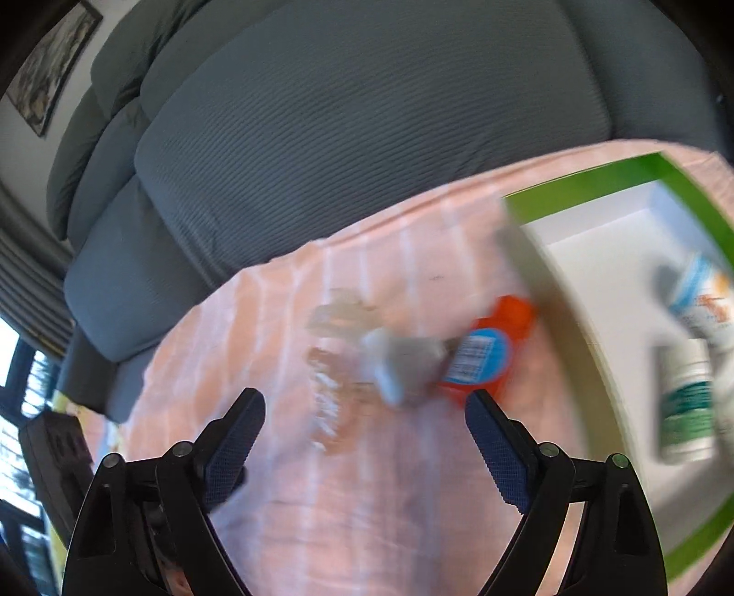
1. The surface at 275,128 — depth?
25.6 cm
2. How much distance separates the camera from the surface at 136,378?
59.9 cm
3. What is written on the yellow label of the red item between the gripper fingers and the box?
The label is blue, not yellow.
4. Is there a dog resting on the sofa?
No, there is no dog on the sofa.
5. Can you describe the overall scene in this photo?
A two-fingered black gripper hovers over a surface covered by a peach cloth with pale stripes, where a few blurry items lie, including a red one with a blue label. To the right is an open box with a white interior holding a couple of containers. A large grey sofa fills the background, with a framed picture on the wall and a curtain by a window at the left.
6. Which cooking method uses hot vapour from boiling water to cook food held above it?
Steaming
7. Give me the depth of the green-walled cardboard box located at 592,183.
15.6 cm
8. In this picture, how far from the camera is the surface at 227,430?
7.9 cm
